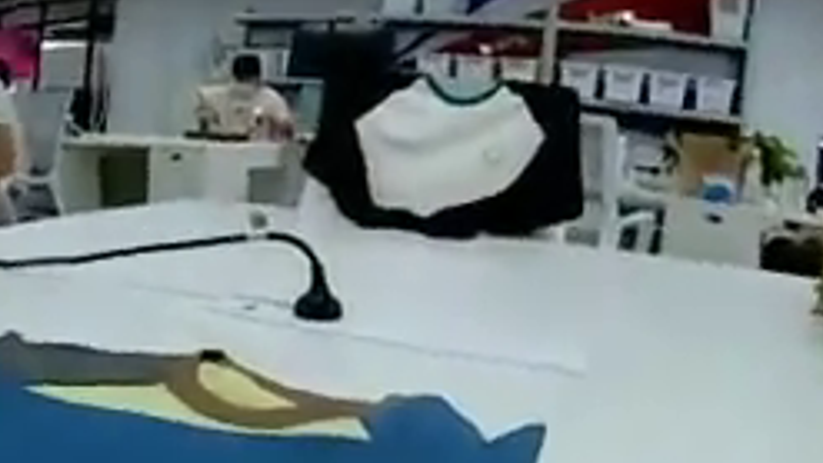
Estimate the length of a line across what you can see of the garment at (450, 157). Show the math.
Real size ≈ 46.1 cm
Endpoints: (312, 147), (581, 167)
Size in pixels = √((581 − 312)² + (167 − 147)²) = 270 px
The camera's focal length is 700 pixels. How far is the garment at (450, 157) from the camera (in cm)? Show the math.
Distance from the camera = focal length × real size / size in pixels = 700 × 46.1 / 270 = 119.5 cm
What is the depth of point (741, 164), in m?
2.792
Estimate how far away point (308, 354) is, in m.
0.448
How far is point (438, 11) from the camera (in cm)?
528.8
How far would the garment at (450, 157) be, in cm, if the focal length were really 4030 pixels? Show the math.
Distance from the camera = focal length × real size / size in pixels = 4030 × 46.1 / 270 = 688.1 cm
